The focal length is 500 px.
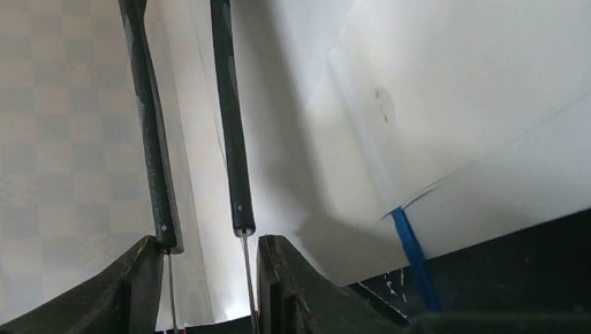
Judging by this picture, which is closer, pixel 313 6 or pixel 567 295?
pixel 567 295

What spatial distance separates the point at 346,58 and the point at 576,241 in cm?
7.7

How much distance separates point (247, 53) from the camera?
21.0 centimetres

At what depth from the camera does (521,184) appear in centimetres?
10.1

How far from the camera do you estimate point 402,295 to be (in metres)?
0.158

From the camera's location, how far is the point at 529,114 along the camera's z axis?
9.5 cm

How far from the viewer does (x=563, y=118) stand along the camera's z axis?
3.48 inches

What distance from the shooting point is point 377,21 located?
128mm

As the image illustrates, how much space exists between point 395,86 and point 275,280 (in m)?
0.057

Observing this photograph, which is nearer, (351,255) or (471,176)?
(471,176)

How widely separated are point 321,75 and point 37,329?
115 mm

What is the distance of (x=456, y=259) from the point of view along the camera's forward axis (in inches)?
4.99

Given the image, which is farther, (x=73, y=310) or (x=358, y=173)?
(x=358, y=173)

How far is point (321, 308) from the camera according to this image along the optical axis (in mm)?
88

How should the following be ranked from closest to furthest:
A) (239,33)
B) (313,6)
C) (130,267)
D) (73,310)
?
(73,310)
(130,267)
(313,6)
(239,33)

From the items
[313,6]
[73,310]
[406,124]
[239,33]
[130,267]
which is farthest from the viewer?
[239,33]

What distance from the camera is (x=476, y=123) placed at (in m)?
0.108

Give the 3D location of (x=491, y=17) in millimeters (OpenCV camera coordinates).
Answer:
(35, -27, 96)

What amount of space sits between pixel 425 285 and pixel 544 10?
0.082 m

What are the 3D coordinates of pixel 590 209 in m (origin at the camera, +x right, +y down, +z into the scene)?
(0.048, 0.007, 0.088)

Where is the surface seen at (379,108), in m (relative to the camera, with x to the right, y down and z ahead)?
(0.022, -0.015, 0.138)

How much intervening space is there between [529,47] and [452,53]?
19 mm

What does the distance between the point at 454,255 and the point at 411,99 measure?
40mm
